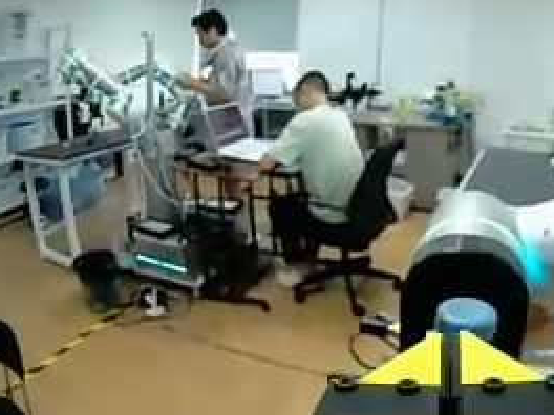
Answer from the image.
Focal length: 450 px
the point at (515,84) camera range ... 13.7 feet
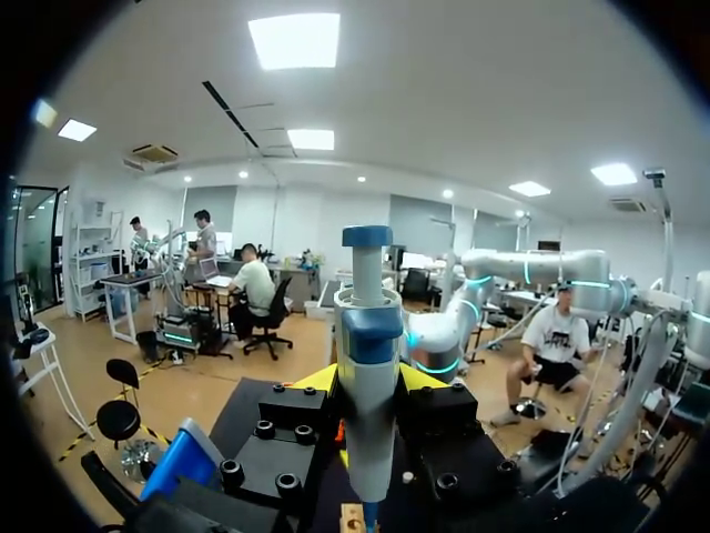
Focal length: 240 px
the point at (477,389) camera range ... 6.5 feet
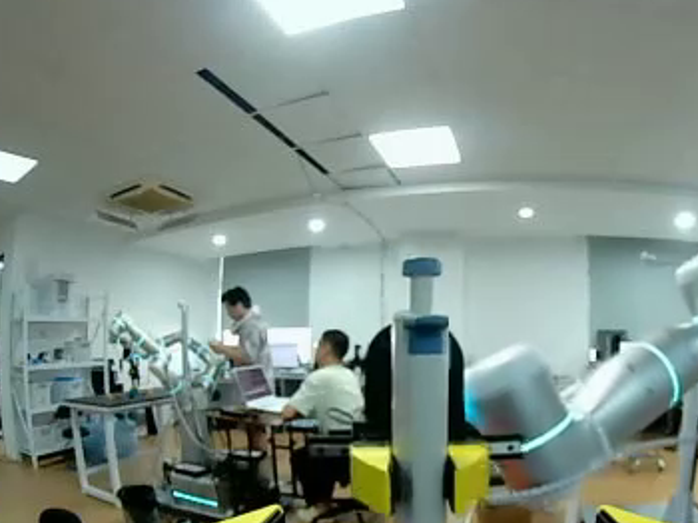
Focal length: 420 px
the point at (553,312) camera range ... 15.6 feet
